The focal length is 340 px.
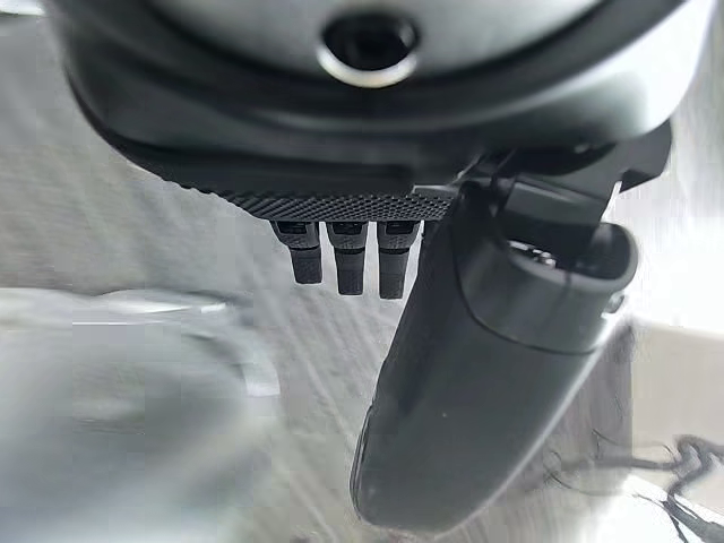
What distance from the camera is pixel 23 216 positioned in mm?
429

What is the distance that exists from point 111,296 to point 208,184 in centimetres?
55.5

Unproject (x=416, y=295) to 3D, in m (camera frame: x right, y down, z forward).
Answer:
(0.008, 0.002, 0.069)

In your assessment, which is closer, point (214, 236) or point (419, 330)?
point (419, 330)

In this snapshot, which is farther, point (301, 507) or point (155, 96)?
point (301, 507)

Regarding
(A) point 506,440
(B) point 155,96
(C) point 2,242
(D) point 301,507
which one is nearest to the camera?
(B) point 155,96

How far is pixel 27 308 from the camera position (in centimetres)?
44.4

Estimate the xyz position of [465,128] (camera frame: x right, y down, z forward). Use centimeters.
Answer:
(1.2, -2.2, 4.9)

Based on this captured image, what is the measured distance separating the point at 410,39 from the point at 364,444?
8.5 centimetres

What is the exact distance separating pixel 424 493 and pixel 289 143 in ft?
0.27

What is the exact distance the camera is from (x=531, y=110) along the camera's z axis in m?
0.05

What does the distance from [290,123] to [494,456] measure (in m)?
0.07

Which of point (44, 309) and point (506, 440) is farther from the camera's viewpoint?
point (44, 309)

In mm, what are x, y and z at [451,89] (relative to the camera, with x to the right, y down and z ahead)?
(10, -26, 47)

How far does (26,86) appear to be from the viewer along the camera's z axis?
0.41 metres

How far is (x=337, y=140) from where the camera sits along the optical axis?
0.05 meters

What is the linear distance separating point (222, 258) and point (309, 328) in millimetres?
210

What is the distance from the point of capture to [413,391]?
0.229ft

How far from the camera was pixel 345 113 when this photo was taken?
49 millimetres

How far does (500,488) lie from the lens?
0.08m

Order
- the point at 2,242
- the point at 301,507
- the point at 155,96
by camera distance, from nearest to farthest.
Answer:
the point at 155,96
the point at 2,242
the point at 301,507

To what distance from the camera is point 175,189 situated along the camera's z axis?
0.51 meters

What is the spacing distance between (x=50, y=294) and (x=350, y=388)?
1.736 feet
